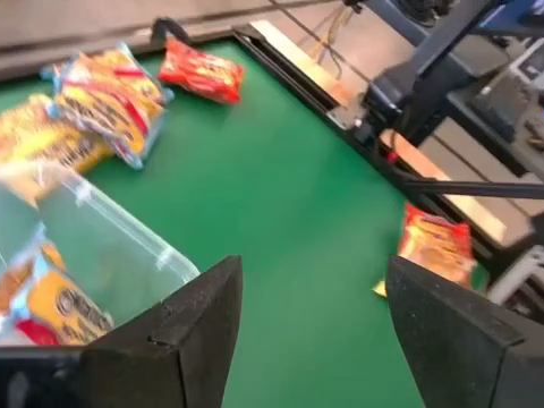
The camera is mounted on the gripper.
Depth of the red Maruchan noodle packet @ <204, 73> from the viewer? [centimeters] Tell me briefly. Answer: About 63.7 cm from the camera.
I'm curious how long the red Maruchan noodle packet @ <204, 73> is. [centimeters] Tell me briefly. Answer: 13.4 cm or so.
